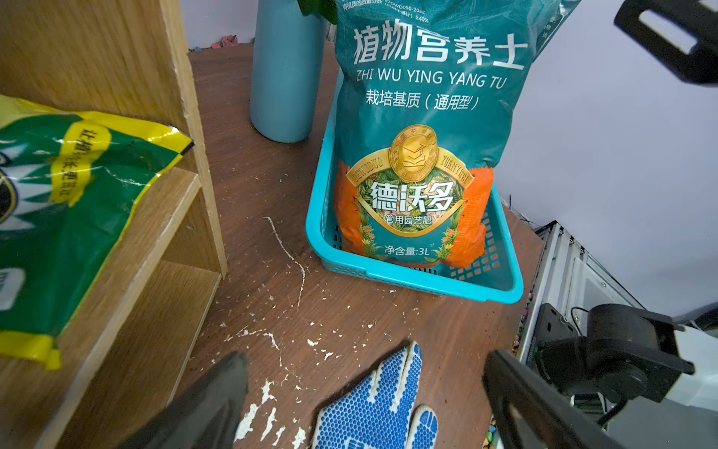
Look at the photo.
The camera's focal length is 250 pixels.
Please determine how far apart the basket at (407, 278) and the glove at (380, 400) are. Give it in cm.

13 centimeters.

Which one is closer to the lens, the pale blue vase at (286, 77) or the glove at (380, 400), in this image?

The glove.

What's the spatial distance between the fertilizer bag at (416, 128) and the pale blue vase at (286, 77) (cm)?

20 centimeters.

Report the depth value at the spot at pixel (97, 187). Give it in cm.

11 centimeters.

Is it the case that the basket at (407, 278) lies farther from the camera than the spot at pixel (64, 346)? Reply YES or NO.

YES.

